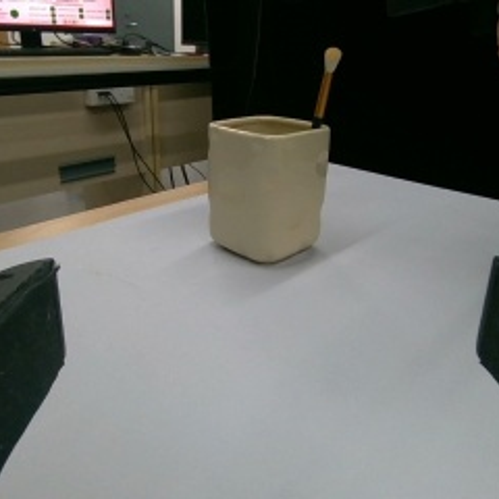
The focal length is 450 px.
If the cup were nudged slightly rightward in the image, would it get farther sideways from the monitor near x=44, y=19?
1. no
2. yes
2
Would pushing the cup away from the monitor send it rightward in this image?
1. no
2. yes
2
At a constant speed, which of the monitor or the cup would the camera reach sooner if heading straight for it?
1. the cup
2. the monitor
1
